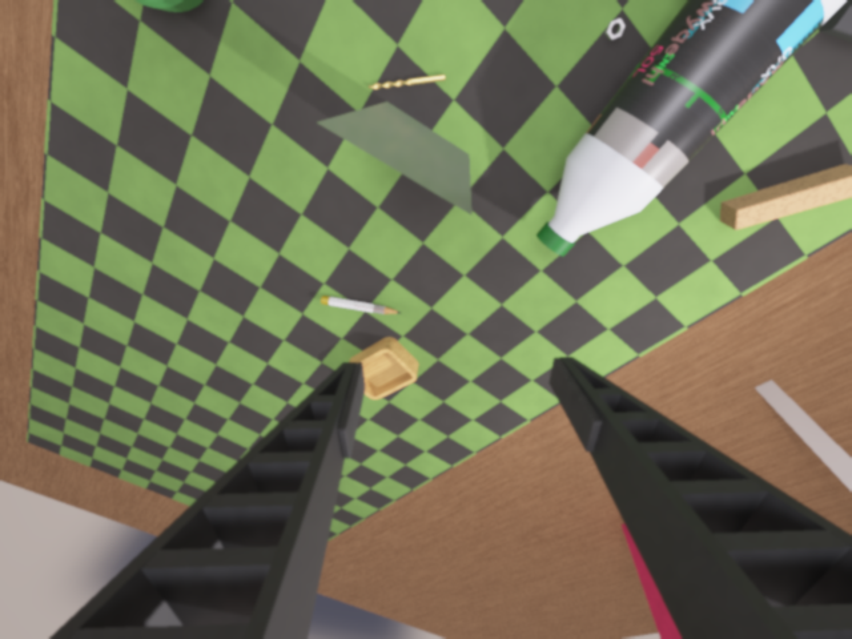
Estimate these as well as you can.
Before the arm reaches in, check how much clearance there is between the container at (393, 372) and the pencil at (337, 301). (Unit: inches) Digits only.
1.5
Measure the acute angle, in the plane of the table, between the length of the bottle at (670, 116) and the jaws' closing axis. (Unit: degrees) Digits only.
59
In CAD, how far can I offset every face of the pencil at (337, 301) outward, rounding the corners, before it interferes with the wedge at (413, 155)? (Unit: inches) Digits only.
5.5
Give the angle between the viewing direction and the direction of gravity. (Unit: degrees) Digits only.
36
